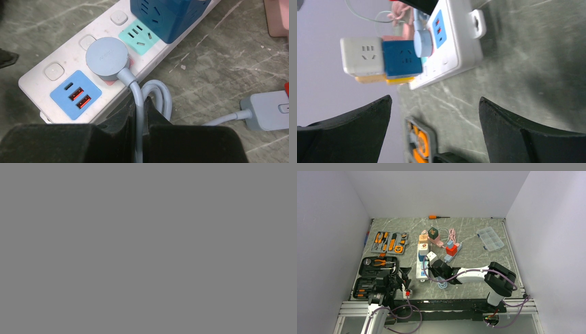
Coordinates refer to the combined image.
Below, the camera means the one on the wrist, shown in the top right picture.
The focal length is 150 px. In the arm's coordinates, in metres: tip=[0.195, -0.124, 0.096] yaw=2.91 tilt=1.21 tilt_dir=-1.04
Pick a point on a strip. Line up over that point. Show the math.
Strip: pixel (457, 37)
Going straight down, the gripper lands at: (496, 91)
Gap right in the picture: about 0.010 m, ignoring height (the point only appears left of the landing spot because of the viewpoint)
Gap up in the picture: about 0.061 m
Picture right, in the arm's axes = (cos(yaw), sin(yaw)) = (cos(2.91), sin(2.91)) = (-0.973, 0.230)
Picture up, in the arm's axes = (-sin(yaw), cos(yaw)) = (-0.230, -0.973)
Move = gap right * picture right + gap up * picture up = 0.010 * (-0.973, 0.230) + 0.061 * (-0.230, -0.973) = (-0.024, -0.057) m
New position = tip + move = (0.195, -0.124) + (-0.024, -0.057) = (0.171, -0.181) m
Length of the move = sqrt((-0.024)^2 + (-0.057)^2) = 0.062 m
Lined up to begin with (within 0.02 m)? 0.062 >= 0.02, so no
